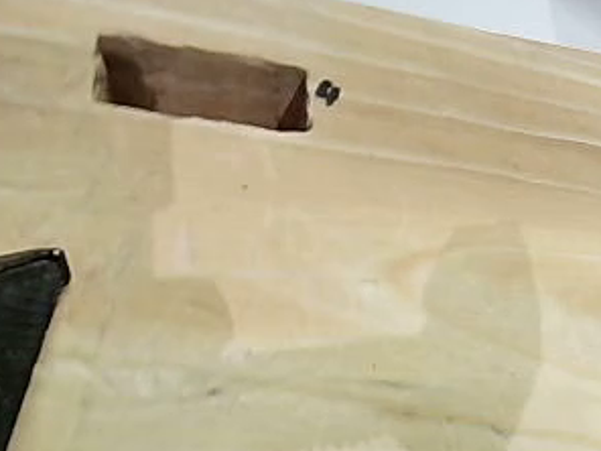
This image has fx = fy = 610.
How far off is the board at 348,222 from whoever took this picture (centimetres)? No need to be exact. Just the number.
11
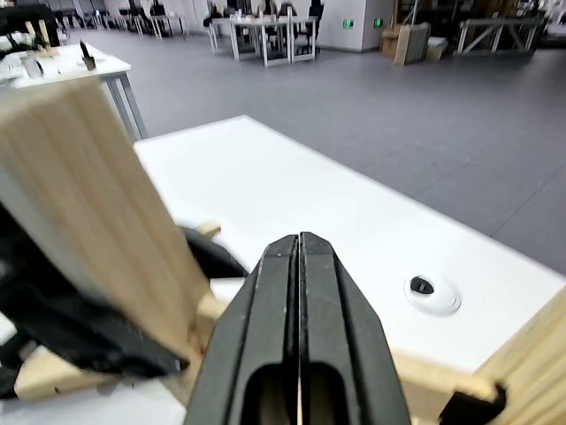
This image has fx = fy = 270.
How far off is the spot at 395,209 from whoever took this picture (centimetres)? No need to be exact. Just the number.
42
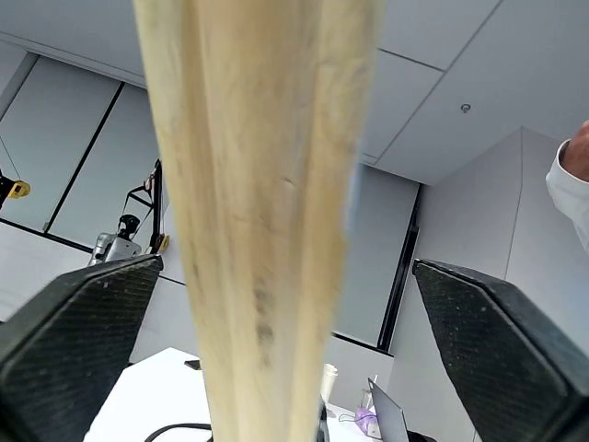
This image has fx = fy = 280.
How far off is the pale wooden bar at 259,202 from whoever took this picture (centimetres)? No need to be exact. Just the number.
8
